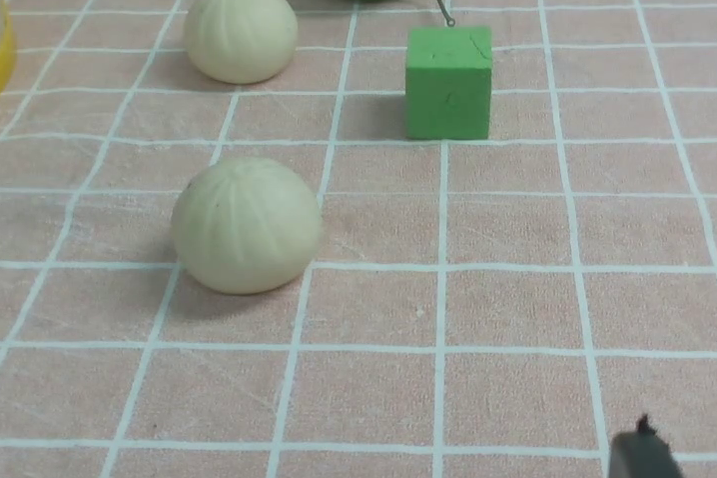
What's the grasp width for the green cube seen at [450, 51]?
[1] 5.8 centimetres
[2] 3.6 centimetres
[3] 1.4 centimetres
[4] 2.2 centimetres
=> [2]
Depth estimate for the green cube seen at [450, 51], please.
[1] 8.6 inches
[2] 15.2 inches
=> [2]
